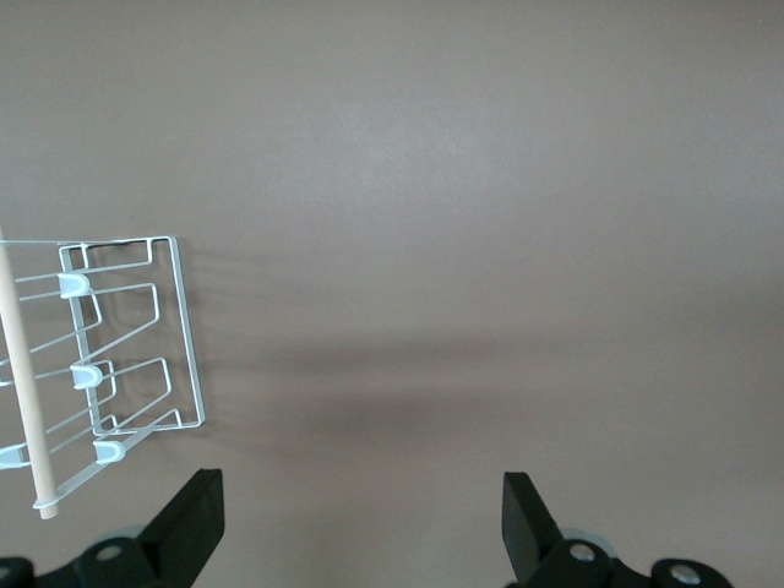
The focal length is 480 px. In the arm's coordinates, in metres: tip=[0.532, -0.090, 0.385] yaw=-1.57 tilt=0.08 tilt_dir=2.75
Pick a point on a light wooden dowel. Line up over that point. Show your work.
Light wooden dowel: pixel (9, 303)
Spot straight below the gripper: (397, 297)
Gap right in the picture: about -0.311 m
Gap up in the picture: about 0.028 m
Picture right, in the arm's axes = (cos(yaw), sin(yaw)) = (cos(-1.57), sin(-1.57)) = (0.001, -1.000)
Picture up, in the arm's axes = (-sin(yaw), cos(yaw)) = (1.000, 0.001)
Move = gap right * picture right + gap up * picture up = -0.311 * (0.001, -1.000) + 0.028 * (1.000, 0.001) = (0.028, 0.311) m
Target = tip + move = (0.532, -0.090) + (0.028, 0.311) = (0.560, 0.221) m
Distance to move = sqrt(0.028^2 + 0.311^2) = 0.312 m
Lined up to begin with (within 0.02 m)? 0.312 >= 0.02, so no
